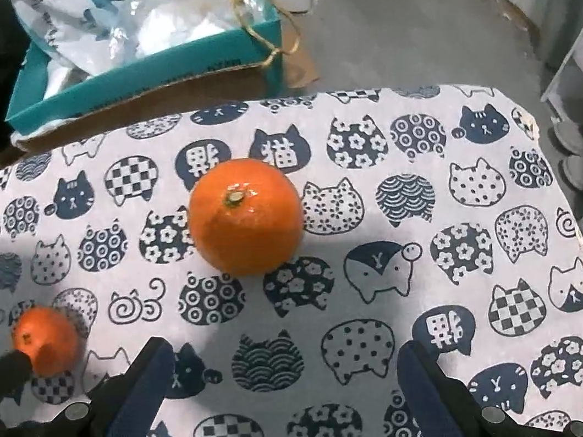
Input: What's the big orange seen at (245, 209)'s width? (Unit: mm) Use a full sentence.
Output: The width of the big orange seen at (245, 209) is 59 mm.
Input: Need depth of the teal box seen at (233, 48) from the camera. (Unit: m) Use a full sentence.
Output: The teal box seen at (233, 48) sits 0.314 m from the camera.
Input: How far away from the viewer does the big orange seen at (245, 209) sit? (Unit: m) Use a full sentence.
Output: The distance from the camera to the big orange seen at (245, 209) is 0.159 m.
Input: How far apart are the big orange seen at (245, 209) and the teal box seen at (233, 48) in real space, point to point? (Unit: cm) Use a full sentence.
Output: The vector from the big orange seen at (245, 209) to the teal box seen at (233, 48) has a length of 25.7 cm.
